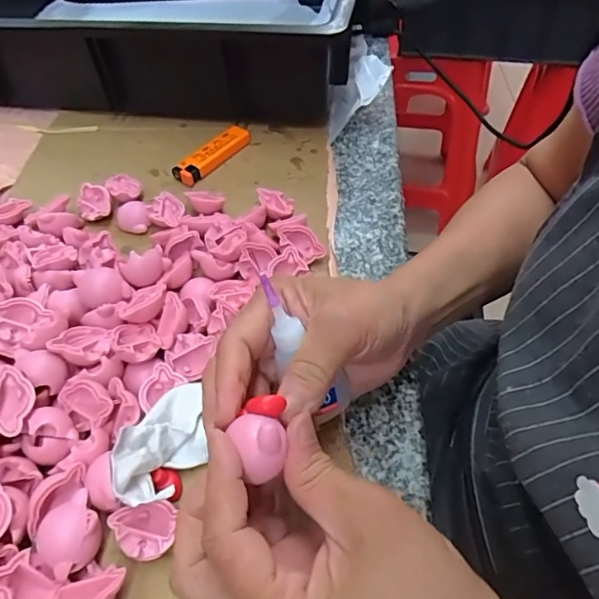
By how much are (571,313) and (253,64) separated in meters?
0.328

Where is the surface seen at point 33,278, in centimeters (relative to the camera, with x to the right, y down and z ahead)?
(-17.8, -1.5, 34.0)

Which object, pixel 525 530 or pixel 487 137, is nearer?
pixel 525 530

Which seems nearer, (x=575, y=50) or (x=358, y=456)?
(x=358, y=456)

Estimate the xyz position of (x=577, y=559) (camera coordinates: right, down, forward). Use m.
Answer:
(0.105, 0.098, 0.198)

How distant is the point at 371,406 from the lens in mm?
310

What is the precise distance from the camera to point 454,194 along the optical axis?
1387 millimetres

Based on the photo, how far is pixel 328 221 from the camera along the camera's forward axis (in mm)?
413

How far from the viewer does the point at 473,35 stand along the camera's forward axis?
114.5 cm

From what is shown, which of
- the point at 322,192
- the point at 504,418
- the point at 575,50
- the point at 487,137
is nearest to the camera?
the point at 504,418

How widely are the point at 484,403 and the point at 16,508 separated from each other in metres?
0.293

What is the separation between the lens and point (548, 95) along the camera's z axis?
1.232 metres

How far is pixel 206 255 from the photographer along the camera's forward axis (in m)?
0.355

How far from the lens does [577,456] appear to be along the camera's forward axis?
8.08 inches

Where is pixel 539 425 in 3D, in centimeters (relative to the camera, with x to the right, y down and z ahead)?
(10.7, 5.6, 22.9)

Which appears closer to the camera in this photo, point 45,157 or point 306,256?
point 306,256

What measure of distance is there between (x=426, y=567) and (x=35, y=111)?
54.9 cm

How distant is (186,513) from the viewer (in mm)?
213

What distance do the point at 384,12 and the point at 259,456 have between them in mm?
612

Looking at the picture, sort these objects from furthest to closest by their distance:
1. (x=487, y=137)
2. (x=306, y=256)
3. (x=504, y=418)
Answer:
1. (x=487, y=137)
2. (x=306, y=256)
3. (x=504, y=418)

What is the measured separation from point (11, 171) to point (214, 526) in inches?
16.05

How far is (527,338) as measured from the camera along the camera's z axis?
0.262 metres

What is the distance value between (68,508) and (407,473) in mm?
174
